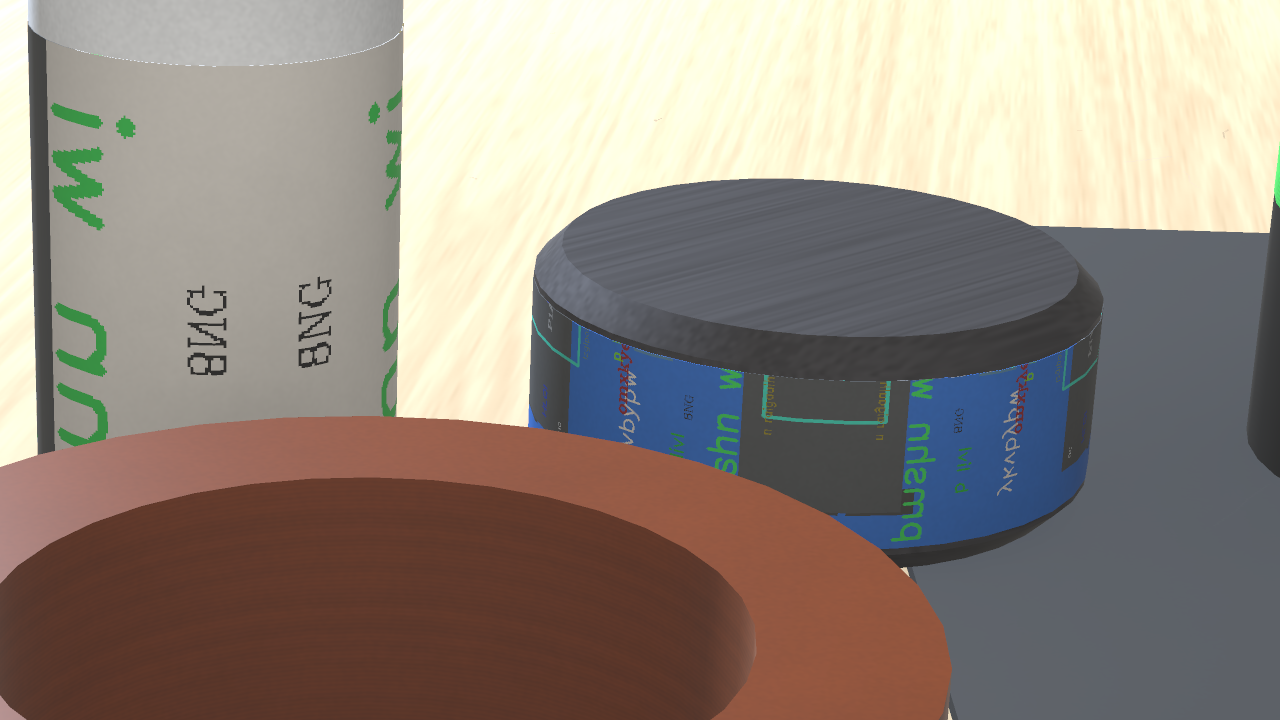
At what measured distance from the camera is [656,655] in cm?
33.0

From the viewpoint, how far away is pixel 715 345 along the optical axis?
0.423 metres

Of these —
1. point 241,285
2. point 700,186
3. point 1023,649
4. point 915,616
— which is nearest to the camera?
point 915,616

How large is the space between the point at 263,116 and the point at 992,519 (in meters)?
0.133

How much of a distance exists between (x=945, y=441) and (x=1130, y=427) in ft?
0.251

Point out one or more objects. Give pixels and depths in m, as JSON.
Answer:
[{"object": "can", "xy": [830, 352], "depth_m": 0.421}]

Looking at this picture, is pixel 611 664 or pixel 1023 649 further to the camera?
pixel 1023 649

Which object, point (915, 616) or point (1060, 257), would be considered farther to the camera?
point (1060, 257)

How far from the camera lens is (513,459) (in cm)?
34.4

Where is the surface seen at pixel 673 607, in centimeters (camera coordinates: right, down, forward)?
(0.4, 2.6, 32.6)

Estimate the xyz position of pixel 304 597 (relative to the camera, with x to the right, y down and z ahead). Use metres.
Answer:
(-0.037, 0.026, 0.341)

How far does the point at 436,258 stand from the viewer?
568mm

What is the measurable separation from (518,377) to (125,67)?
0.166 metres

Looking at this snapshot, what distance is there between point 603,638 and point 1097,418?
0.593 feet

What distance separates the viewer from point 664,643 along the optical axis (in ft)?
1.077

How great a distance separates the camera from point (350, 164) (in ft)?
1.194

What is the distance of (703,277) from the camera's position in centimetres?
44.4

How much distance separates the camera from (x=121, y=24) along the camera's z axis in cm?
35.1
